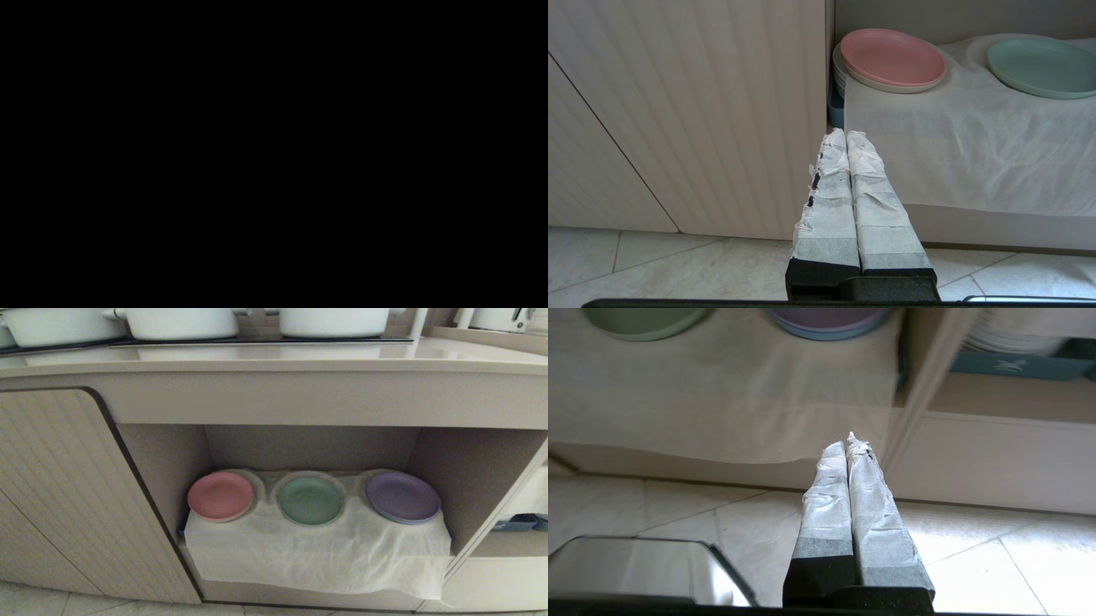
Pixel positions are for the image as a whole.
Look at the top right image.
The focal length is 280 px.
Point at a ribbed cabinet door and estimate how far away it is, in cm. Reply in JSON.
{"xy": [689, 111], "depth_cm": 45.2}
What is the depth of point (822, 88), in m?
0.41
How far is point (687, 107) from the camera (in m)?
0.45
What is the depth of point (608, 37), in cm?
37.1
